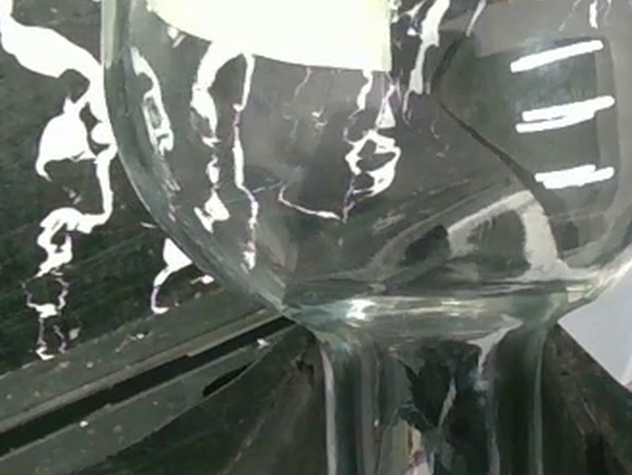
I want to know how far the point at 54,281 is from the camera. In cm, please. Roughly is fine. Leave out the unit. 27
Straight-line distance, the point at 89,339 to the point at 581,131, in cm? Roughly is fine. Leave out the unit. 22
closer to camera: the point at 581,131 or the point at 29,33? point at 581,131
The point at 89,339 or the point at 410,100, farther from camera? point at 89,339
